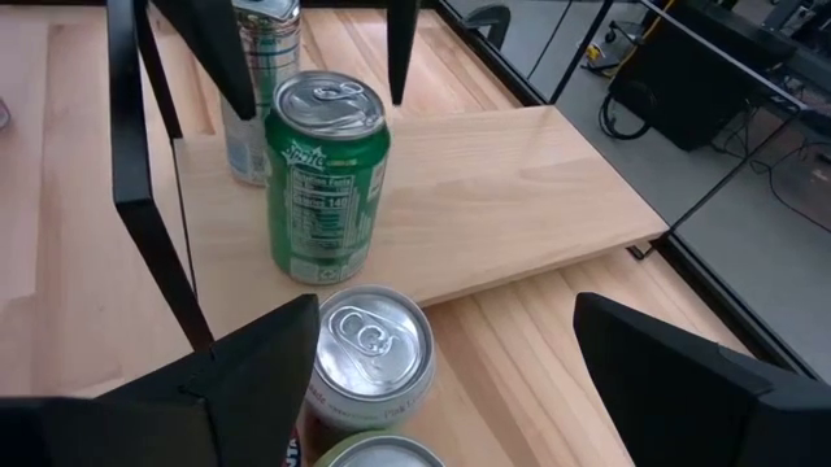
Operator: What gripper opening do I need for the green can near (x=327, y=134), in cm? Format: JSON
Robot: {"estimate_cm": 6.1}
Operator: closest to cam between the green can near (x=327, y=134) and the silver can near (x=247, y=136)? Format: JSON
Robot: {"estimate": "green can"}
Operator: Along whichever side is longest, how long is the green can near (x=327, y=134), in cm? Format: JSON
Robot: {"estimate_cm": 12.8}
Operator: How far are the silver can near (x=247, y=136) and the green can near (x=327, y=134) from each other, in cm? Format: JSON
Robot: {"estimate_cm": 12.4}
